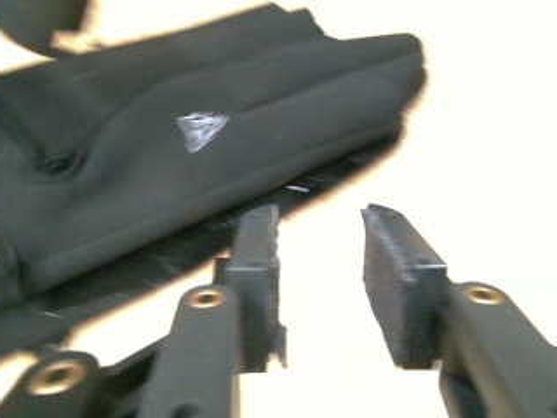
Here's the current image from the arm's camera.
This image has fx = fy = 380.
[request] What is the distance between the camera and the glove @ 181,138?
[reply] 0.165m
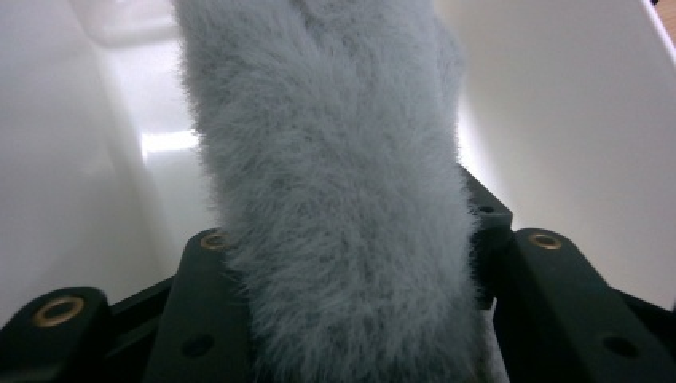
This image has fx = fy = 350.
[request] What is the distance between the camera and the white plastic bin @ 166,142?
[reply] 0.161m
